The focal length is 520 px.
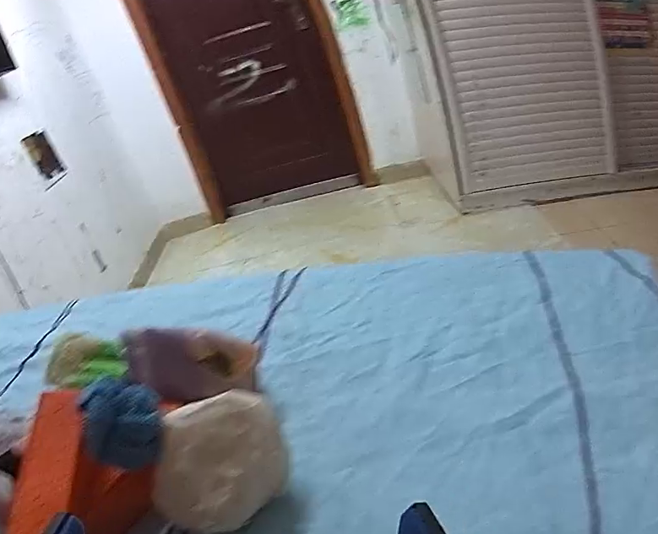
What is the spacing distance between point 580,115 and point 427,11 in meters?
0.768

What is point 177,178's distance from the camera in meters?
2.651

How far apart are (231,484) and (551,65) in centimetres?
217.7

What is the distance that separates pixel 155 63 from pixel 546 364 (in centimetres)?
254.3

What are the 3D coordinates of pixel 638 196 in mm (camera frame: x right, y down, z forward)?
(1392, -389, 2030)

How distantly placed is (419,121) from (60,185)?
5.328 feet

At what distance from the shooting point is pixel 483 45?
72.86 inches

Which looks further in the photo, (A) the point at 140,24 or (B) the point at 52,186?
(A) the point at 140,24

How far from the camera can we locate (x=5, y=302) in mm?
1277

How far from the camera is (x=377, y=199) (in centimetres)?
251.4

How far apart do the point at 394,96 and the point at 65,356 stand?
2.490 metres

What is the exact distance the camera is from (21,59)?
166.3 cm

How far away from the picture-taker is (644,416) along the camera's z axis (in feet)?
0.618

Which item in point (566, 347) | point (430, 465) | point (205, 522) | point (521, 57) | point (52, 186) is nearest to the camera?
point (205, 522)

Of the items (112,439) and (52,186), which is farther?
(52,186)

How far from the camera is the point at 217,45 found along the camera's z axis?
7.812 ft

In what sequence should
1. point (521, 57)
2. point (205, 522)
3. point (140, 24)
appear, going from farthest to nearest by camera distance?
point (140, 24) > point (521, 57) > point (205, 522)

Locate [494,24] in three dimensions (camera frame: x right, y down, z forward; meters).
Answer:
(0.669, -0.971, 1.810)

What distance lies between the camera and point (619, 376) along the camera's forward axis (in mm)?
212

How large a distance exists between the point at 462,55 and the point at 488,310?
6.119 feet

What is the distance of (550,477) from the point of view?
6.88 inches

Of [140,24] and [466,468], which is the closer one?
[466,468]

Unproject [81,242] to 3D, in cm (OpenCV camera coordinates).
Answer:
(-93.3, -12.5, 183.3)
